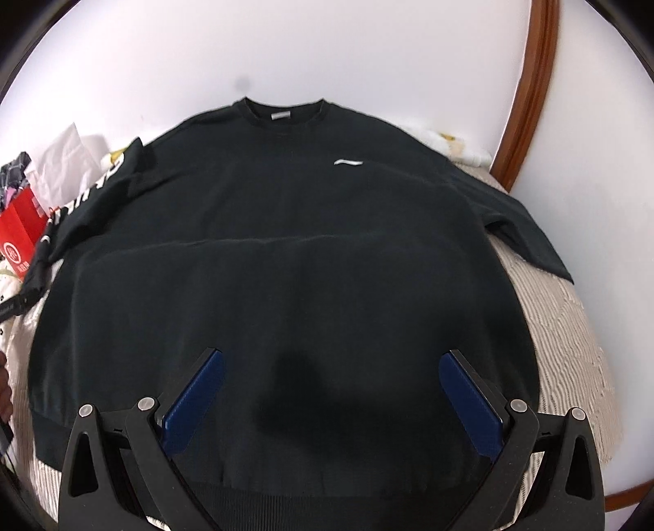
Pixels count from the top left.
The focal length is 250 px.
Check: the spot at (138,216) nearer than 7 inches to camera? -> no
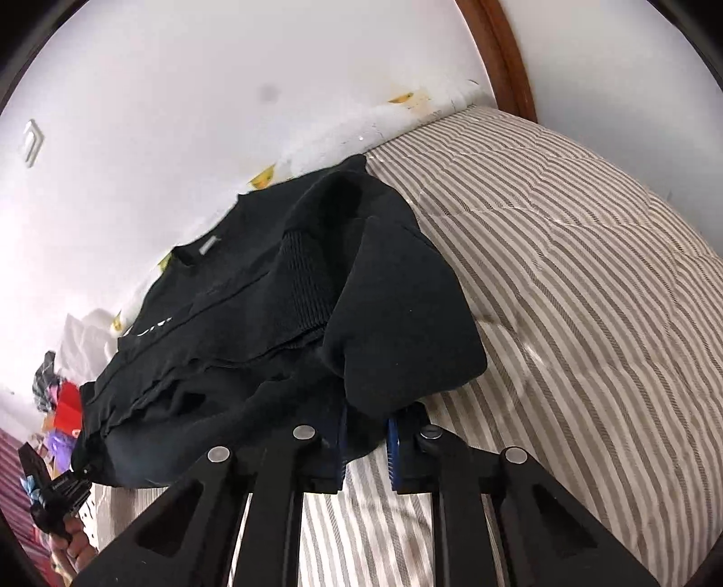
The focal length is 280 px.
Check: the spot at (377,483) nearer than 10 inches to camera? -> yes
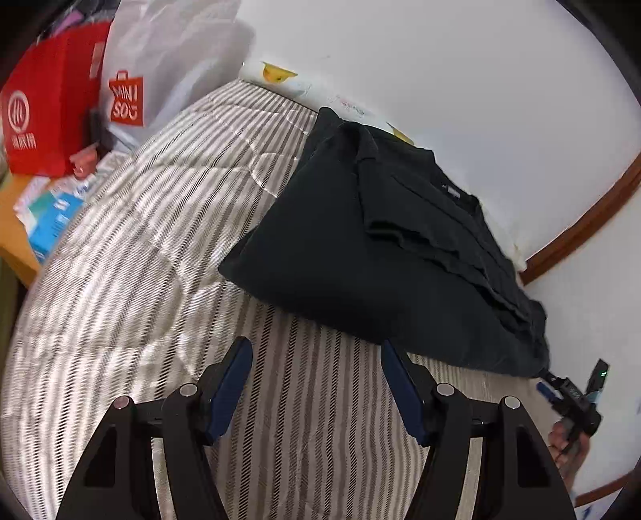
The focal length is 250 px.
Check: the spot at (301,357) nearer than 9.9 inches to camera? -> yes
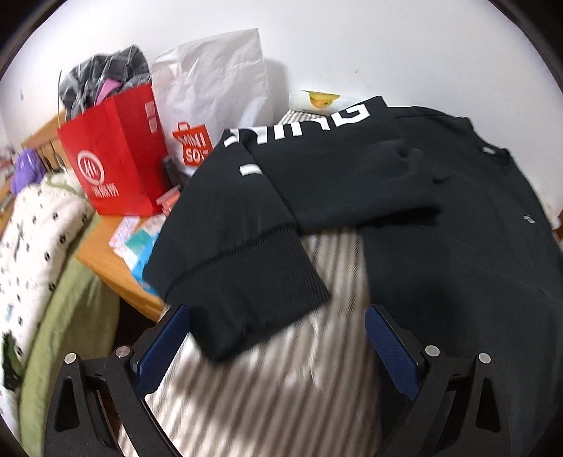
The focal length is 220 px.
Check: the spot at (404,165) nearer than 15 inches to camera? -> yes
